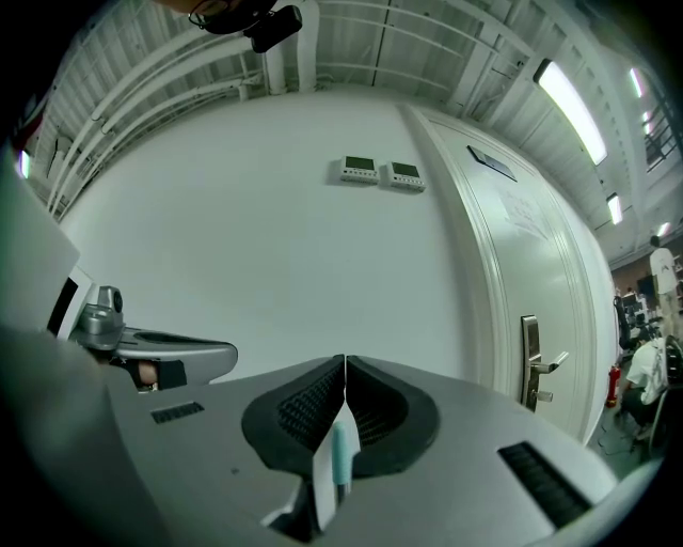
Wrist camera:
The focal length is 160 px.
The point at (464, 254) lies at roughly 28.6cm from the camera.
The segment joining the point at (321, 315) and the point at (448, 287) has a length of 23.0cm.
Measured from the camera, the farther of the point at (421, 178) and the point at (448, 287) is the point at (421, 178).
